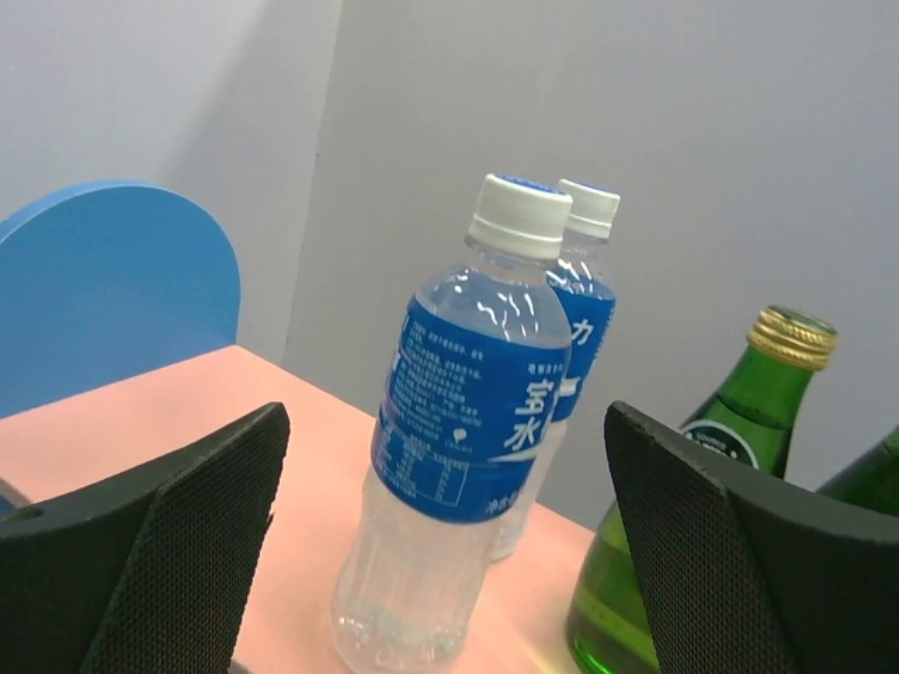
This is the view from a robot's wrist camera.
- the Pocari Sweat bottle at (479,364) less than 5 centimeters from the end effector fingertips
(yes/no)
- yes
